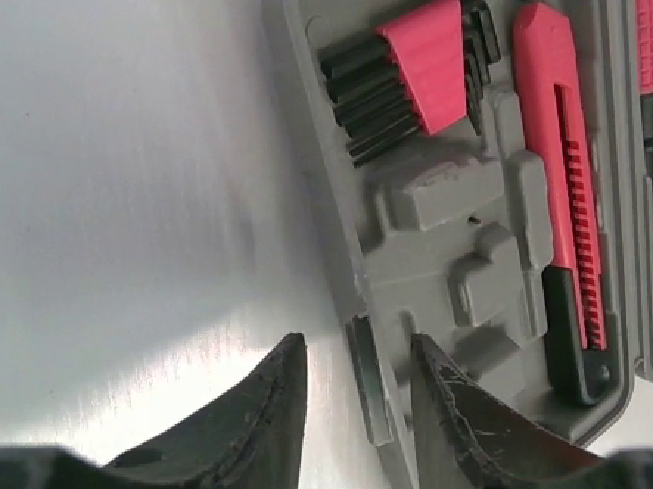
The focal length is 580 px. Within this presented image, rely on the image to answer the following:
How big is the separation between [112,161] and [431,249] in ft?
0.317

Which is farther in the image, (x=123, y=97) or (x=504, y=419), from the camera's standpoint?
(x=123, y=97)

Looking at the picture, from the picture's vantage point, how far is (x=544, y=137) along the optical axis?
7.66 inches

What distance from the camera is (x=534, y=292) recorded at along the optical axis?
21.3cm

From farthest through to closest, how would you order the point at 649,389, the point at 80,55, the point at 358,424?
the point at 649,389 → the point at 358,424 → the point at 80,55

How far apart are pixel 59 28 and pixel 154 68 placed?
0.021 metres

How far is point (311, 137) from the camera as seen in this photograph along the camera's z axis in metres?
0.149

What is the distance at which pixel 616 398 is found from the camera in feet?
0.780

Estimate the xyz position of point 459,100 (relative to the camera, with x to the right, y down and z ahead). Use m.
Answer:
(0.042, -0.045, 0.180)

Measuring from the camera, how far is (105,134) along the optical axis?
139mm

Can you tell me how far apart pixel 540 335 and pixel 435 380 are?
13.1 cm

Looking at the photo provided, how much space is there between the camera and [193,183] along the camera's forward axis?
0.152 m

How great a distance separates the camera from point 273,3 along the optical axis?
13.9 cm

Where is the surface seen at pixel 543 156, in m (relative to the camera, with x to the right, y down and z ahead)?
(0.076, -0.031, 0.198)

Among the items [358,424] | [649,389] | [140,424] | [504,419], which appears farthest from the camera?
[649,389]

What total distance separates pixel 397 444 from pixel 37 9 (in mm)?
149

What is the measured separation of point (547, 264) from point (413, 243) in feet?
0.205

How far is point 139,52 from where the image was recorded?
14.0 cm

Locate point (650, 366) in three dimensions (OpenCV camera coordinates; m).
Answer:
(0.147, 0.055, 0.247)

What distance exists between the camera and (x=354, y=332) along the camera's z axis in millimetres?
141

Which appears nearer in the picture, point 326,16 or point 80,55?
point 80,55

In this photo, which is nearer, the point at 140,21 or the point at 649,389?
the point at 140,21

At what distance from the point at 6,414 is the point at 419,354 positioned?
9.8 centimetres
